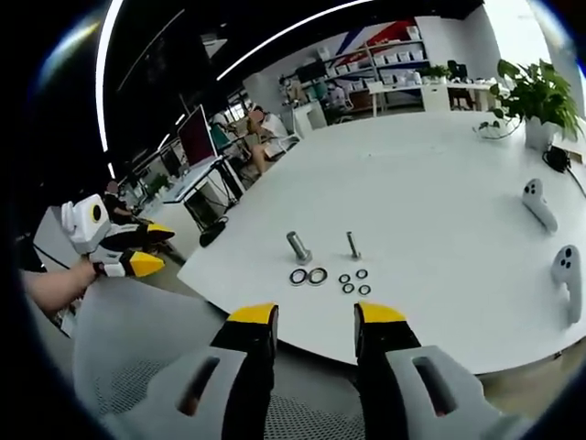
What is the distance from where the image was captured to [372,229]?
362 mm

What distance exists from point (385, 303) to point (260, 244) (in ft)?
1.057

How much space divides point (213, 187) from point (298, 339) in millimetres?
2336

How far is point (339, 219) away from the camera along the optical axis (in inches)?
16.58

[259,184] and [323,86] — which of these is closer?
[259,184]

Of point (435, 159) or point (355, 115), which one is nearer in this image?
point (435, 159)

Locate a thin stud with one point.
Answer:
[352, 243]

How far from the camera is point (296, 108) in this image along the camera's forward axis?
12.668 ft

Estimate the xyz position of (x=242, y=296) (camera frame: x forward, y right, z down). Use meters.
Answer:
(0.350, -0.134, 0.154)

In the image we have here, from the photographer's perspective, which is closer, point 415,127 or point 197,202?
point 415,127

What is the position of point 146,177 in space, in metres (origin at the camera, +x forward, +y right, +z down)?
(3.405, -3.954, -1.028)

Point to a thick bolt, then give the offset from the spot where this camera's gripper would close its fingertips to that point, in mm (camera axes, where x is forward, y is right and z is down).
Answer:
[298, 247], offset (212, -29, -7)

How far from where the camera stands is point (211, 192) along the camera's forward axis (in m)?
2.218

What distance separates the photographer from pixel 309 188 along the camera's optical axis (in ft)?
1.937

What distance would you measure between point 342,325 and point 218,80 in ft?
18.423

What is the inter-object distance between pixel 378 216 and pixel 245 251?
0.324 m

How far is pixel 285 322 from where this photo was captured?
27.6 cm

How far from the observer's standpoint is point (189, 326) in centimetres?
25.8

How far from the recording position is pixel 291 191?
0.620m
